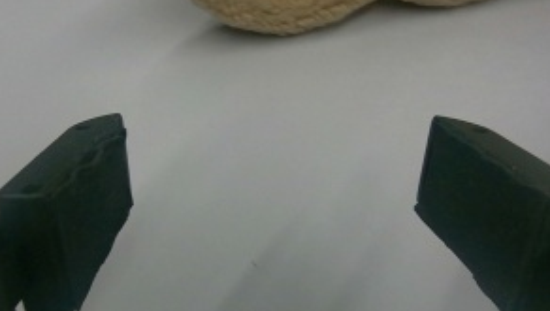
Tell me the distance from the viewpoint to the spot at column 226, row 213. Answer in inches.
The camera is 6.0 in from the spot at column 226, row 213.
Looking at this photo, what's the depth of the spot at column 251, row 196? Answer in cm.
I'd say 15.7 cm.
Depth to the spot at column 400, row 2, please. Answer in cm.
Maybe 22.9 cm.
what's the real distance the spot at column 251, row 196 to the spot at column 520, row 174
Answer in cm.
Best guess: 9.7 cm.
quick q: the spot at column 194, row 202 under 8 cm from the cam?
no
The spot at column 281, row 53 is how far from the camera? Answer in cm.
I'd estimate 20.6 cm.
